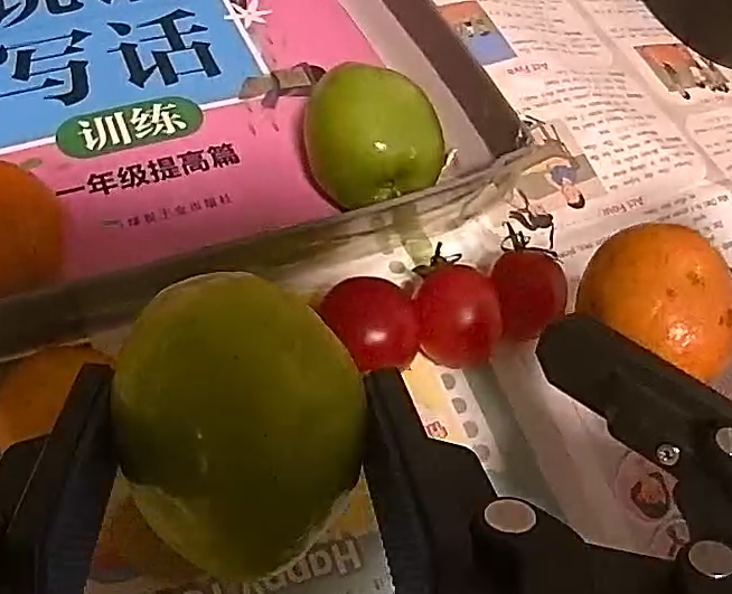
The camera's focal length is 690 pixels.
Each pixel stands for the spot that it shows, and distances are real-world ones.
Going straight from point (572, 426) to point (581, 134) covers 13.5 centimeters.
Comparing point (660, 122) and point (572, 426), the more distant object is point (660, 122).
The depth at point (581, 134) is 29.2 centimeters.
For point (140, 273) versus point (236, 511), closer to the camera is point (236, 511).
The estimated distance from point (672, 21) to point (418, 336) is 29.8 centimeters.
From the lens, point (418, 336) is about 20.1 centimeters away.
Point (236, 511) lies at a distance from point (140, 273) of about 8.8 centimeters.
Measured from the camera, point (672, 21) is 36.9 centimeters away.
